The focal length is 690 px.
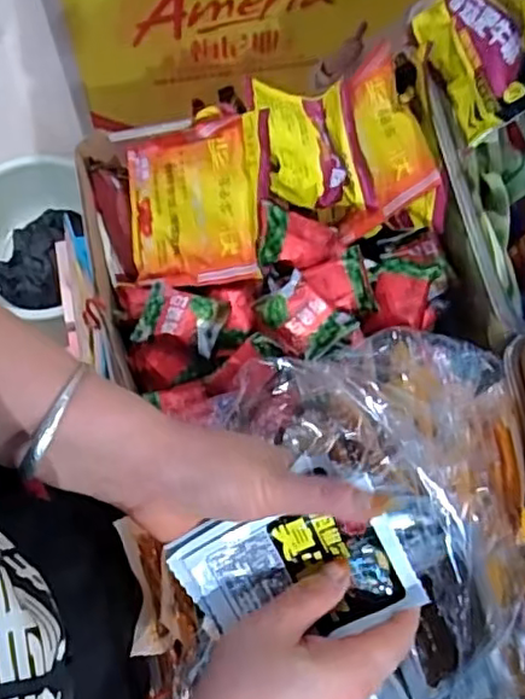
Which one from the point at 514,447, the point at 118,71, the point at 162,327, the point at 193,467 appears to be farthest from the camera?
the point at 118,71

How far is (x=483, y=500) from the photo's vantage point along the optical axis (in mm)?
481

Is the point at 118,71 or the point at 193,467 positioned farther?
the point at 118,71

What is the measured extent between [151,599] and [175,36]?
2.893 feet

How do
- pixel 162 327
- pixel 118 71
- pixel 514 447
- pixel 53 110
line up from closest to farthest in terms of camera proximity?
pixel 514 447, pixel 162 327, pixel 118 71, pixel 53 110

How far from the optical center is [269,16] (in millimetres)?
1086

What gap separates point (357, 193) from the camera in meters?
0.600

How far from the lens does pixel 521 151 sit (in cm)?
56.0

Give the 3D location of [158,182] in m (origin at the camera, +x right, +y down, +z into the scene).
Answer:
(-0.090, -0.141, 0.605)

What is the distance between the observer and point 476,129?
1.721 feet

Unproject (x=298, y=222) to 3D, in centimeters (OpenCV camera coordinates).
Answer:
(2.9, -10.1, 57.1)

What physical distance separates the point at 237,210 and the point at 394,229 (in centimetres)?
14.1

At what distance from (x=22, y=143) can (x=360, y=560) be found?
1.586 m

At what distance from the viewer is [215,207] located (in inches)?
22.65

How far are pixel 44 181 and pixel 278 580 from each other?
1164 millimetres

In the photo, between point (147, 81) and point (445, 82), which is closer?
point (445, 82)

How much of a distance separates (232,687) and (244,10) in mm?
1001

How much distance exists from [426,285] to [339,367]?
11.8 cm

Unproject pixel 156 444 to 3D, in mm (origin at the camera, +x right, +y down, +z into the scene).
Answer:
(-54, 49, 346)

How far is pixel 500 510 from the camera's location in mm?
476

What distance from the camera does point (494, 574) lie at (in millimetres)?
461

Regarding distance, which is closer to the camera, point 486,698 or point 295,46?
point 486,698

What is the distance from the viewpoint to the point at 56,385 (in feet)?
1.127
